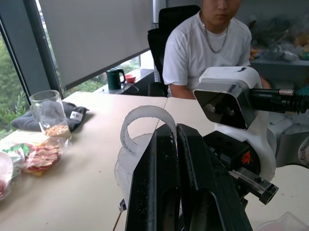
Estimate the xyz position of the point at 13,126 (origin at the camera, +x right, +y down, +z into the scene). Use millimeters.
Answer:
(-382, 28, 509)

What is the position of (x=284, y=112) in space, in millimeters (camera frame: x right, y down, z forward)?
(82, -2, 121)

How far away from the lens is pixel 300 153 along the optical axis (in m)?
0.200

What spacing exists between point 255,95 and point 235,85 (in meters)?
0.015

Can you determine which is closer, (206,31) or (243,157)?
(243,157)

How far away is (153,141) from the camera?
8.0 centimetres

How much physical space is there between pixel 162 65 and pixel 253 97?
103.5 cm

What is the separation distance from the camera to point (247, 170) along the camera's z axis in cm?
14.0

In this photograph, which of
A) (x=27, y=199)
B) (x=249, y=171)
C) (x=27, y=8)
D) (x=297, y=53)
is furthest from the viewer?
(x=297, y=53)

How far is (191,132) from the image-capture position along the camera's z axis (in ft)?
0.280

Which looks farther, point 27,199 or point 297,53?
point 297,53

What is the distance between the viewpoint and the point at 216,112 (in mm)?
154

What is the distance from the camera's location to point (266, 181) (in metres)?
0.129

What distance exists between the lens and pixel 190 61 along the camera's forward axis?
3.006 feet

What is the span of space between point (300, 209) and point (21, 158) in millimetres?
492

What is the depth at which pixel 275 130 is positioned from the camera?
0.593 feet

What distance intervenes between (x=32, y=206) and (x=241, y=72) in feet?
1.229

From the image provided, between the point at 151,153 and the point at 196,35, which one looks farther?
the point at 196,35

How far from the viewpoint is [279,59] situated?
125.1 centimetres

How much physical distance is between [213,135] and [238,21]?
3.293 ft

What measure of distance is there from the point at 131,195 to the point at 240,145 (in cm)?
11.6

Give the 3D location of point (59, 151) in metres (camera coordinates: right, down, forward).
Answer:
(-0.204, 0.077, 0.405)

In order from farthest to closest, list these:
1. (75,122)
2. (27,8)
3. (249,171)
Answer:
(27,8)
(75,122)
(249,171)
